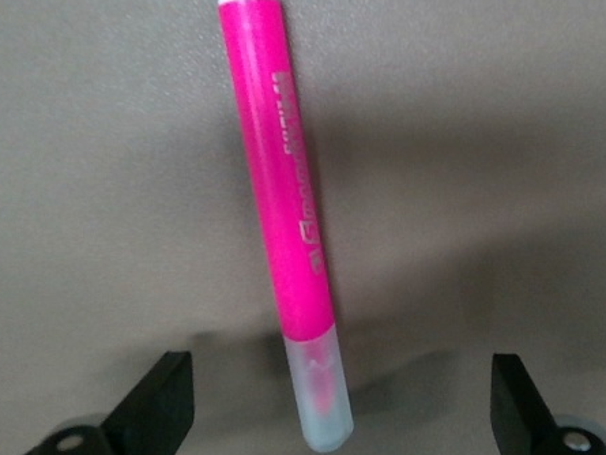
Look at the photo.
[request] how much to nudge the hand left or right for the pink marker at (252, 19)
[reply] Something like 20 mm left.
